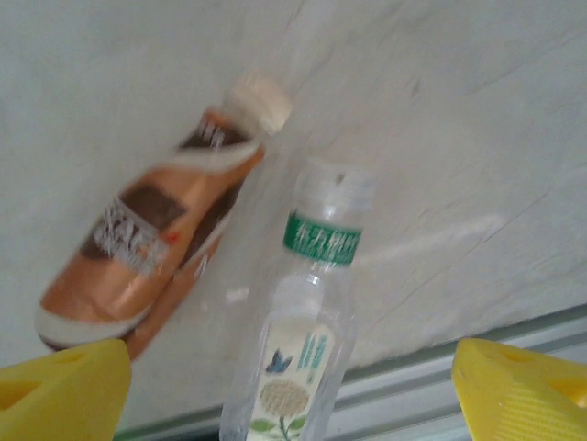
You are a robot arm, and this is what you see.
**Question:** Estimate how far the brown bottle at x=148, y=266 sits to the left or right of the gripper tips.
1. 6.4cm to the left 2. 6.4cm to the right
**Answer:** 1. 6.4cm to the left

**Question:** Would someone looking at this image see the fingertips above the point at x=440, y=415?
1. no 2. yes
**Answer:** 2. yes

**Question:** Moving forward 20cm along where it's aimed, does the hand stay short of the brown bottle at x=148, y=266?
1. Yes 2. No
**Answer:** 2. No

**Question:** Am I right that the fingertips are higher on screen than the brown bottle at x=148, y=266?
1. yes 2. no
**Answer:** 2. no

